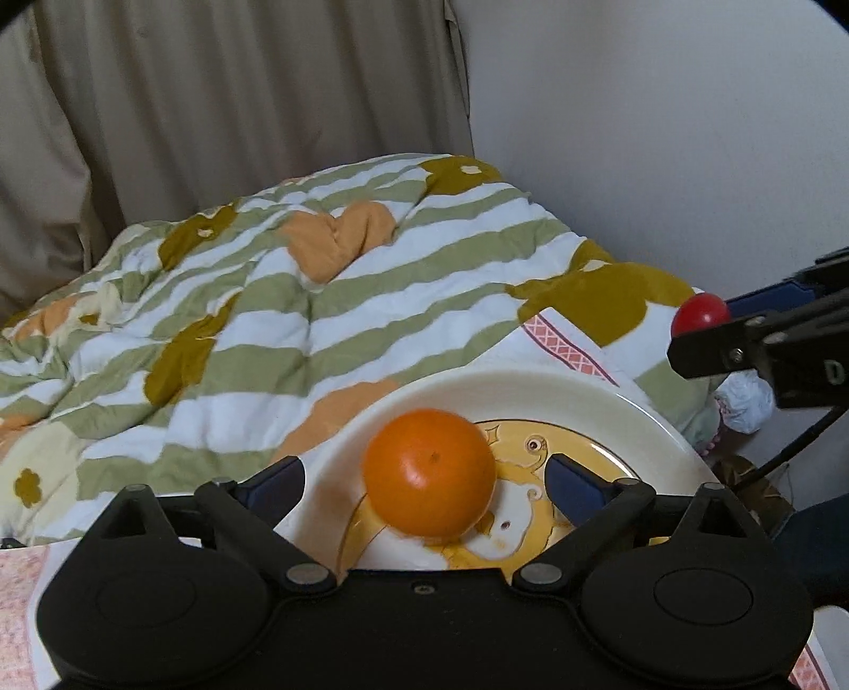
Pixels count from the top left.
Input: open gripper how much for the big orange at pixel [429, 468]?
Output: Around 2.3 in across.
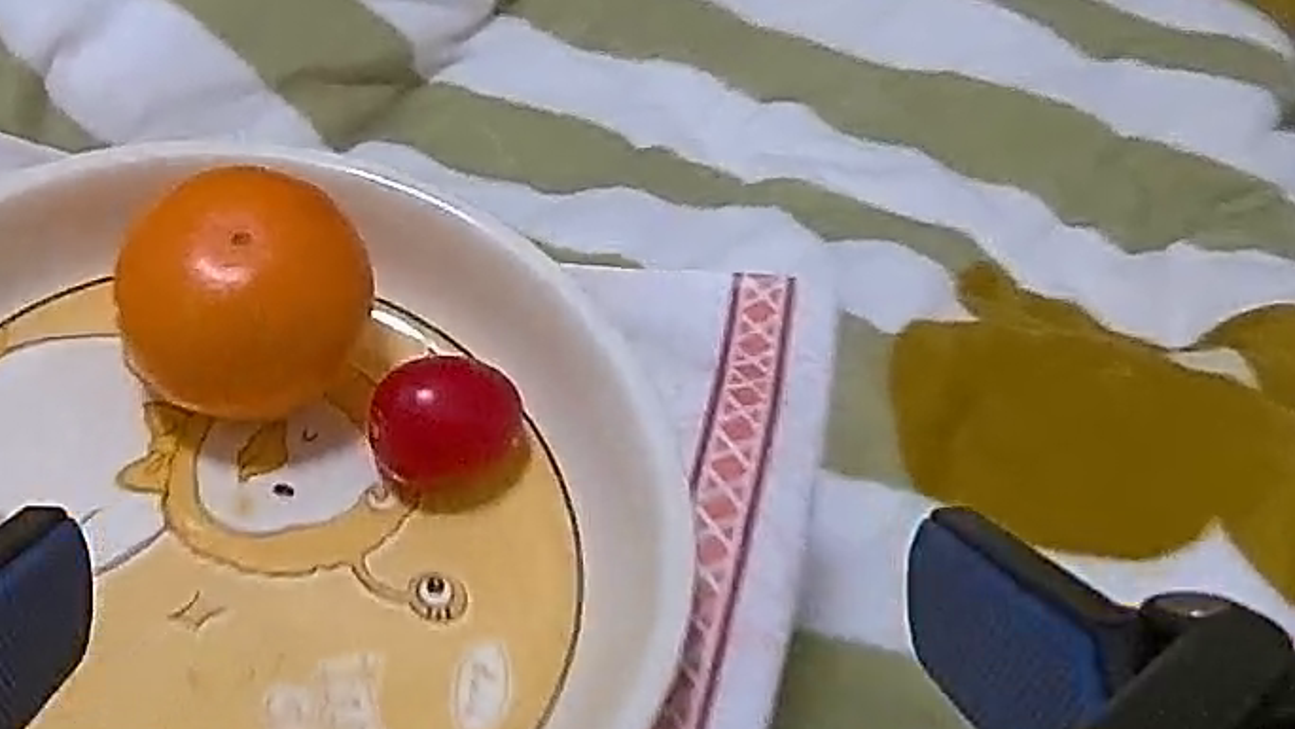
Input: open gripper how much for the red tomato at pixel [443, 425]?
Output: Around 1.4 in across.
